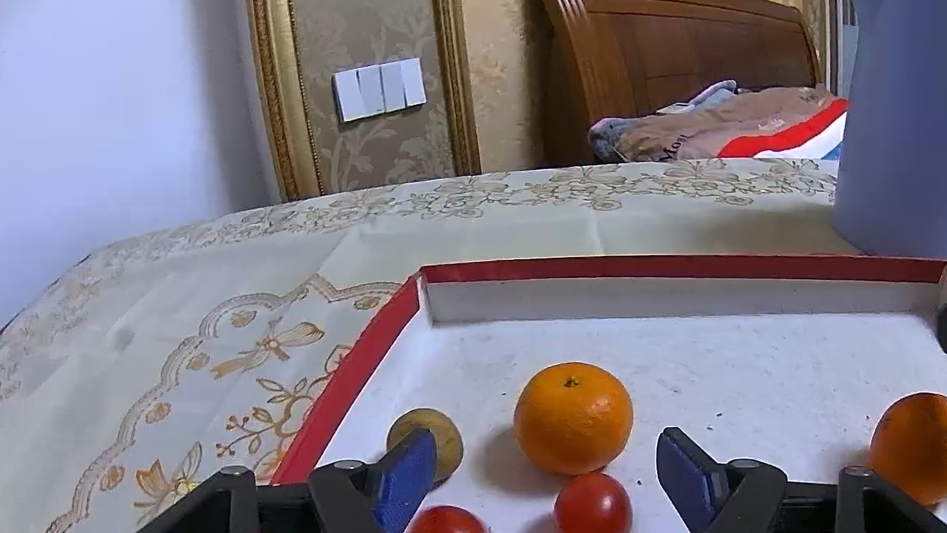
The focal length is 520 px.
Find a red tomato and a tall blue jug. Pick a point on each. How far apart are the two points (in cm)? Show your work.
Red tomato: pixel (593, 513), depth ≈ 14.8 cm
Tall blue jug: pixel (932, 153), depth ≈ 27.3 cm
Difference in the image plane ≈ 30.4 cm
Depth difference = 27.3 - 14.8 = 12.5 cm
Total distance = √(difference in the image plane² + depth difference²) = √(30.4² + 12.5²) = 32.9 cm
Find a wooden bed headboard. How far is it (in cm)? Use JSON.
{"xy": [639, 43], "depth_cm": 118.3}
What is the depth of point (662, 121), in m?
1.082
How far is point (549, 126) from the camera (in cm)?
115.9
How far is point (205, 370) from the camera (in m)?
0.265
